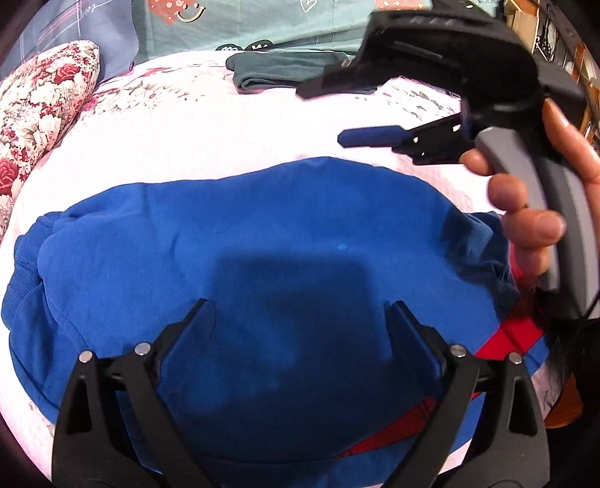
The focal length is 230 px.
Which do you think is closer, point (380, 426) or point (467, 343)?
point (380, 426)

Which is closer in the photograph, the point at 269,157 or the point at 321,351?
the point at 321,351

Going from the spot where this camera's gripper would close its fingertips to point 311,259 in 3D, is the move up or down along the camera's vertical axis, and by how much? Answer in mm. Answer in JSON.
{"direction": "up", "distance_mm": 23}

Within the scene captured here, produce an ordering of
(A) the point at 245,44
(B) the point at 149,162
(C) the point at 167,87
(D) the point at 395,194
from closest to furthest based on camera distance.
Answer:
(D) the point at 395,194
(B) the point at 149,162
(C) the point at 167,87
(A) the point at 245,44

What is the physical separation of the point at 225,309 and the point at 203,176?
0.124 m

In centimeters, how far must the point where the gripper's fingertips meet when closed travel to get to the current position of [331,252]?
3.3

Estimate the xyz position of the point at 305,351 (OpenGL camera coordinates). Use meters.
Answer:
(0.003, -0.055, -0.103)

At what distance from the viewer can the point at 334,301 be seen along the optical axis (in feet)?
0.397

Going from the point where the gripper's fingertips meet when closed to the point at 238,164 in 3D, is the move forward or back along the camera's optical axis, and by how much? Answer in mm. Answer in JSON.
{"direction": "forward", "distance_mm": 66}

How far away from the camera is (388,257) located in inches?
5.54

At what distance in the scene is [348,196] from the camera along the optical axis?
0.147 meters

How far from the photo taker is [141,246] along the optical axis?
4.27 inches

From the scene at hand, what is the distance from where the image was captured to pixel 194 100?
279 mm

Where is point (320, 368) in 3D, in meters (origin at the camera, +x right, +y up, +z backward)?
(0.010, -0.063, -0.098)

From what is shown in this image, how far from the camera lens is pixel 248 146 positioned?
8.47 inches

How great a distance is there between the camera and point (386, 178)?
0.482 feet

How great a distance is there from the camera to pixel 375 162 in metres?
0.223

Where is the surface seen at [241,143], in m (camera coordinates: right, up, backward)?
(-0.060, 0.096, -0.217)

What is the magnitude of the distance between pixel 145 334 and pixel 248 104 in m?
0.297

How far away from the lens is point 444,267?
0.141 metres

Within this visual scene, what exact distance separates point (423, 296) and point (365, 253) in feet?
0.155

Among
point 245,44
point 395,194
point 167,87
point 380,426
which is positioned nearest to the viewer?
point 380,426

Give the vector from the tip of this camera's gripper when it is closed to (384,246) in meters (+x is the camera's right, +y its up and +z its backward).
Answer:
(0.056, 0.029, -0.013)

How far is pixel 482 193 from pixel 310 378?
298mm

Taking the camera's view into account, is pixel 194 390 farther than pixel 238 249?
No

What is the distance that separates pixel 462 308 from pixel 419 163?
0.123 meters

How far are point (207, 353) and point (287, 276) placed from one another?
0.195ft
